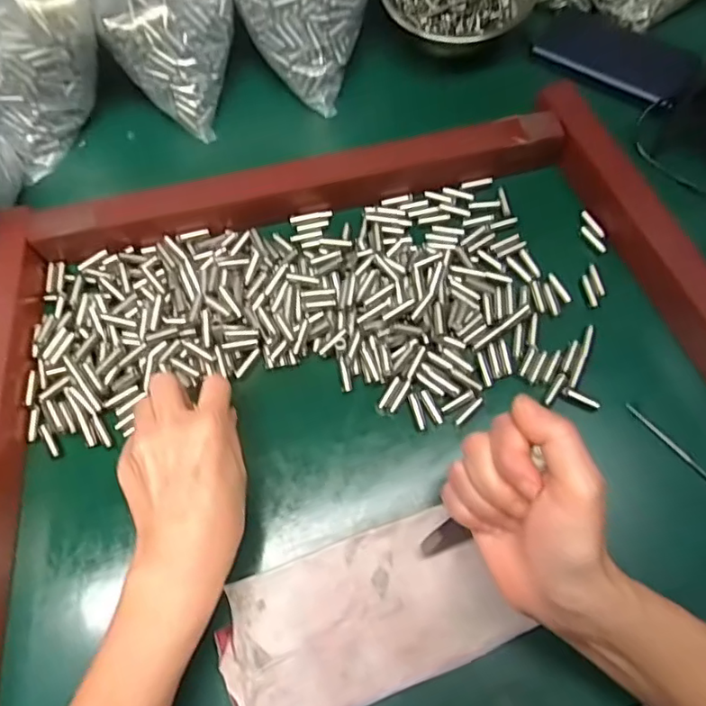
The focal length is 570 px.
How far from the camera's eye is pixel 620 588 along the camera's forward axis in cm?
26.8

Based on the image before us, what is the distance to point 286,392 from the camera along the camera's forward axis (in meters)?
0.400

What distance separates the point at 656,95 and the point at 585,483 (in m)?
0.360

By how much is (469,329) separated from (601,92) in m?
0.259

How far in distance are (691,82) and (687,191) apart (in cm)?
8.3

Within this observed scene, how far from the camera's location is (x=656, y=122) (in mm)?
474

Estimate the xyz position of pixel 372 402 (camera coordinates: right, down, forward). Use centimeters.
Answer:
(1.4, 3.3, 39.5)

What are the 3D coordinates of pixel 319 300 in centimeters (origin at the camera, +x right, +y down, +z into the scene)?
(-2.3, -3.7, 40.1)

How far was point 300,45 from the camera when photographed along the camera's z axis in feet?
1.513

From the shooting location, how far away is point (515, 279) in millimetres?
420

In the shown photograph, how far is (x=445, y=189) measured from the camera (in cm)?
45.2

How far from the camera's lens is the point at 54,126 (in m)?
0.469

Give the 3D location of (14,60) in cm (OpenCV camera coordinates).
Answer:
(-24.6, -21.4, 41.5)

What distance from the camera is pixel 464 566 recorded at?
0.351 m

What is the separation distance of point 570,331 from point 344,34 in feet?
0.988

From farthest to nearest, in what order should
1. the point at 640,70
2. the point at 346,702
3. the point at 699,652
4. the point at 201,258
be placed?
the point at 640,70, the point at 201,258, the point at 346,702, the point at 699,652

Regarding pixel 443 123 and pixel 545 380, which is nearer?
pixel 545 380

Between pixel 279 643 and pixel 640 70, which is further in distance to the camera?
pixel 640 70

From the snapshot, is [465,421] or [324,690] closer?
[324,690]

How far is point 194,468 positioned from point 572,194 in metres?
0.347

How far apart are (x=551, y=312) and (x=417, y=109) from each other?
0.298 m

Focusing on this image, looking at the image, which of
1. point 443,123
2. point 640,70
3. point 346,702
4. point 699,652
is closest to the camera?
point 699,652

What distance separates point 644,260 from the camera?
0.400 m
